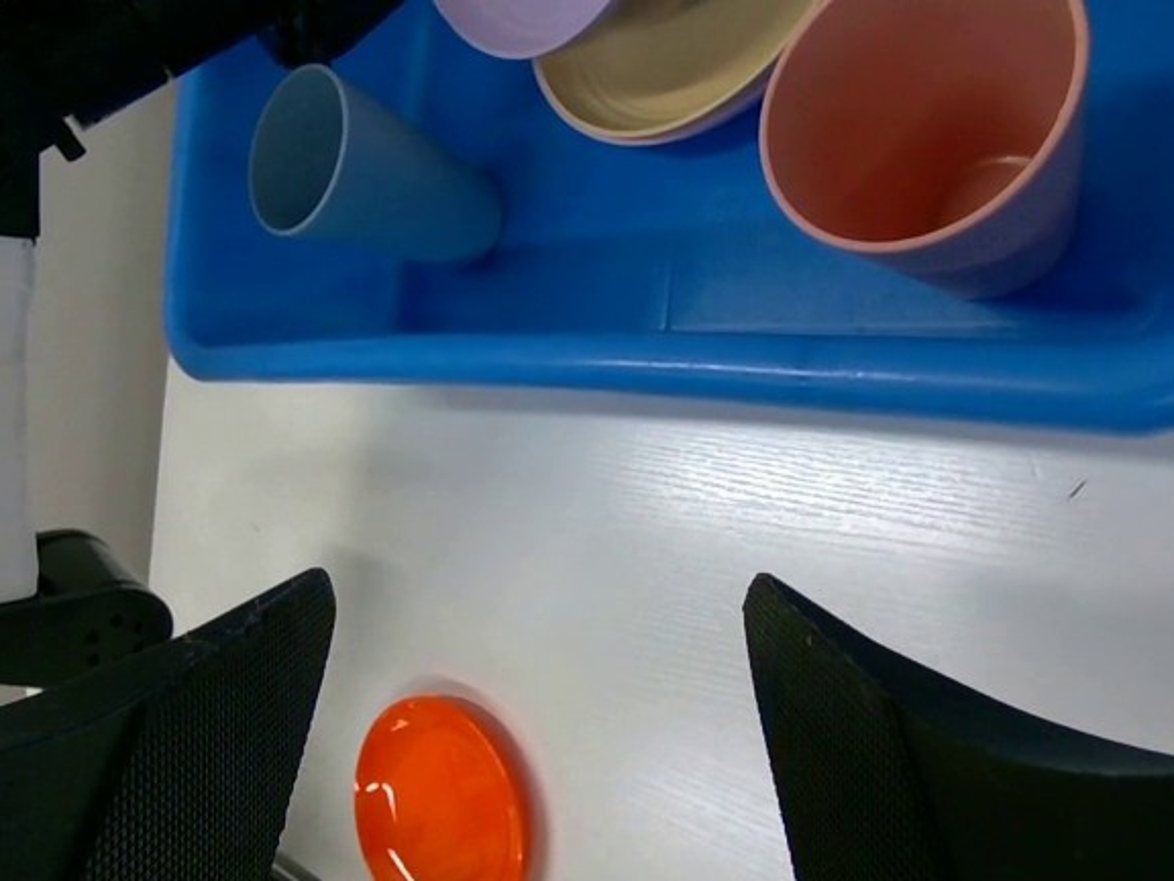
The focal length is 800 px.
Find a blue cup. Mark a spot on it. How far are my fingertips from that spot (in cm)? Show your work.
Where the fingertips would meet: pixel (536, 586), depth ~ 14.9 cm
Blue cup: pixel (339, 168), depth ~ 38.6 cm
Forward = object depth - fingertip depth = 38.6 - 14.9 = 23.7 cm
Right of the fingertips ~ -10.5 cm
Down from the fingertips ~ -17.2 cm
Distance = sqrt(forward**2 + right**2 + down**2) = sqrt(23.7**2 + (-10.5)**2 + (-17.2)**2) = 31.1 cm
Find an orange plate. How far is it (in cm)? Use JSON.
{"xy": [439, 786], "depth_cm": 50.3}
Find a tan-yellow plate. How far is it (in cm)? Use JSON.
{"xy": [661, 66], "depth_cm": 41.1}
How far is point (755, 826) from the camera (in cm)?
38.0
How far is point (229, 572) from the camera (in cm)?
68.1
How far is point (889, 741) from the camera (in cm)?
8.1
